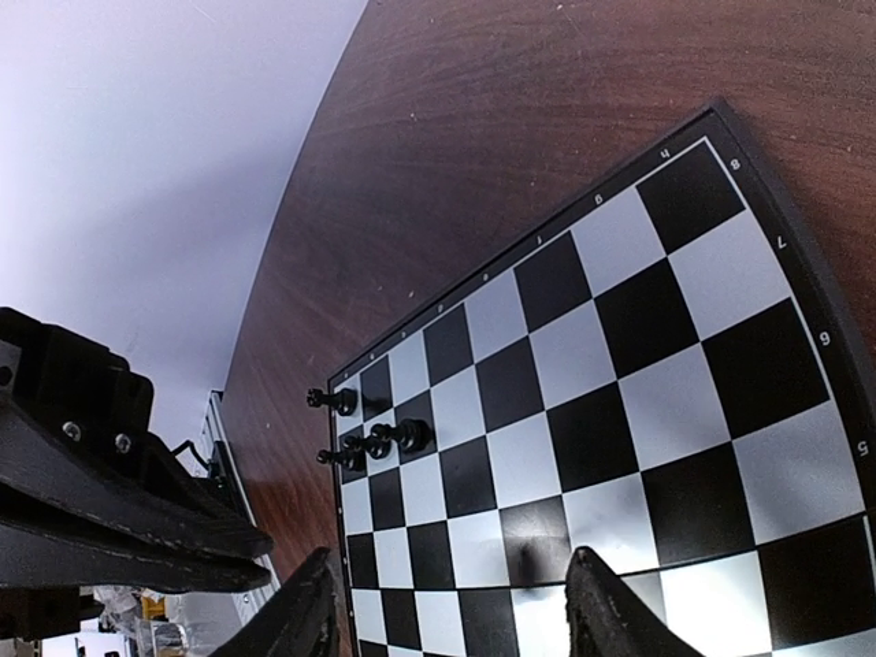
Input: does the board at pixel column 639, row 389 fall within 2 inches of gripper tips
Output: Nope
Input: Does reaching the black pawn at pixel column 342, row 403 mean moving the hand left or right? Tell me briefly.
Output: Confirmed: left.
Input: From the tips of the fingers, how far forward along the approach axis is the black pawn at pixel column 342, row 403? Tell me briefly.
Output: Estimated 6.6 inches.
